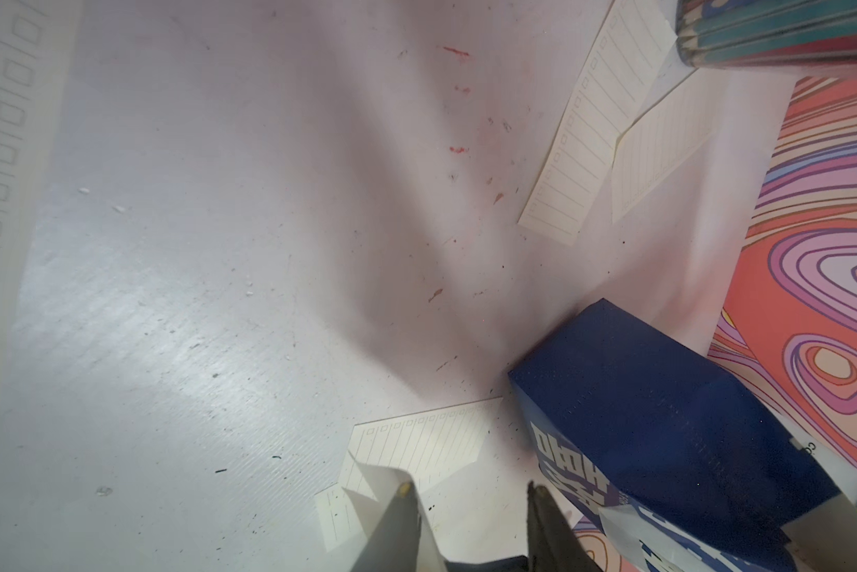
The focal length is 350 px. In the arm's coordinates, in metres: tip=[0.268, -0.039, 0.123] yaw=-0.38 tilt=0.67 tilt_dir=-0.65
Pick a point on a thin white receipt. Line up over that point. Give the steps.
Thin white receipt: pixel (635, 40)
Going straight down, the gripper lands at: (327, 302)
Error right in the picture ≈ 0.208 m
Error up in the picture ≈ 0.094 m
Picture right, in the arm's axes = (cos(yaw), sin(yaw)) = (cos(-0.38), sin(-0.38)) = (0.929, -0.371)
Picture up, in the arm's axes = (-sin(yaw), cos(yaw)) = (0.371, 0.929)
Move = error right × picture right + error up × picture up = 0.208 × (0.929, -0.371) + 0.094 × (0.371, 0.929) = (0.228, 0.010) m
Target = tip + move = (0.268, -0.039) + (0.228, 0.010) = (0.496, -0.029) m
Length of the move = √(0.228² + 0.010²) = 0.228 m
Lined up before moving (within 0.02 m)? 0.228 ≥ 0.02, so no
